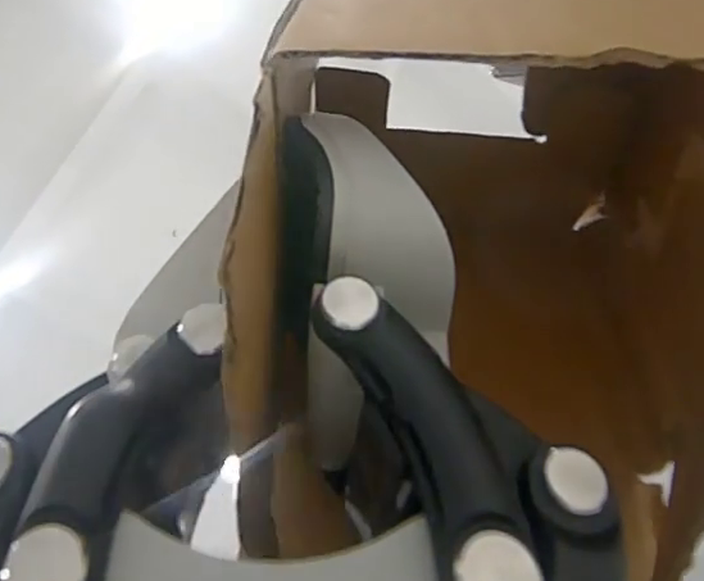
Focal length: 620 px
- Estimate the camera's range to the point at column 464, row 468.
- 0.078 meters
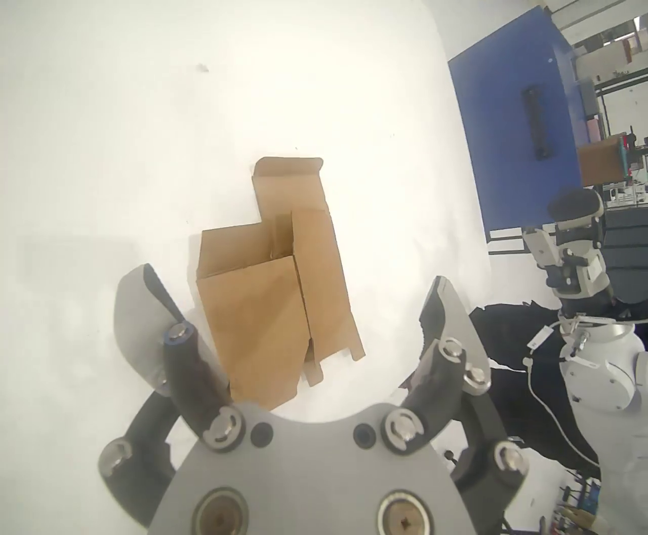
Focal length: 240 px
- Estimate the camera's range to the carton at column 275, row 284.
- 0.209 meters
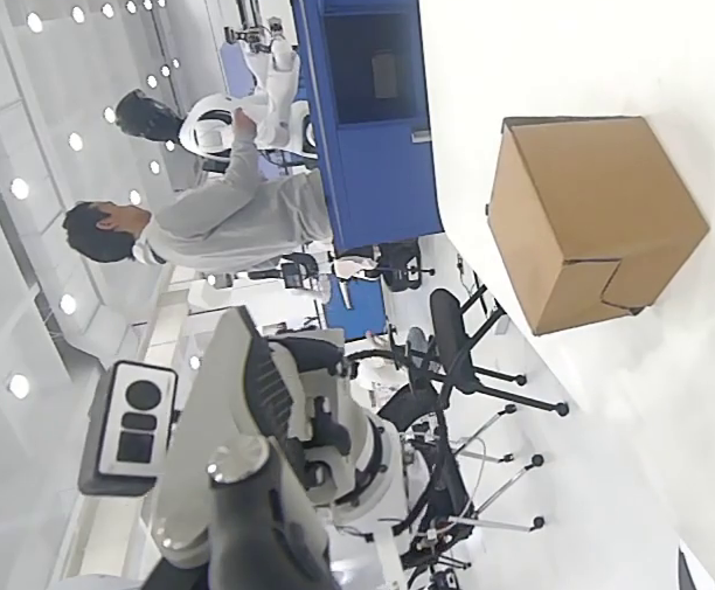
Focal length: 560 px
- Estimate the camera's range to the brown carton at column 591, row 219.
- 0.247 meters
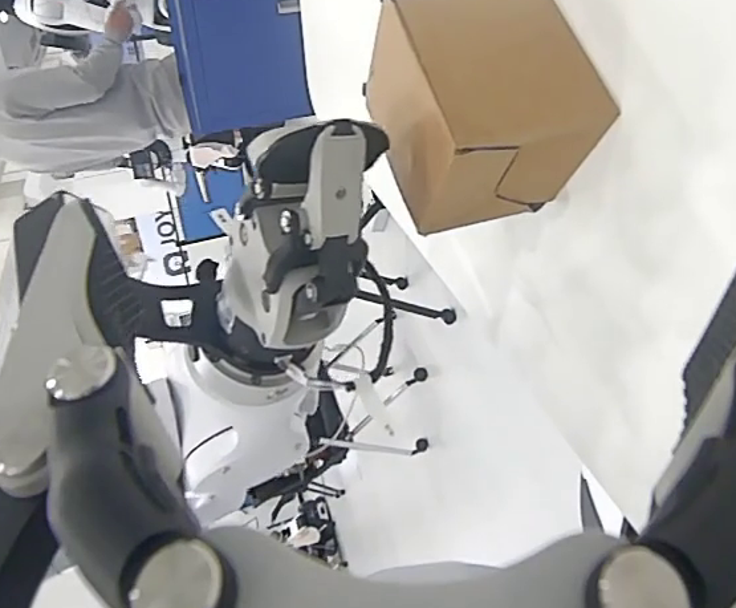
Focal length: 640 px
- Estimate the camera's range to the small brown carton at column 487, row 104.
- 0.254 meters
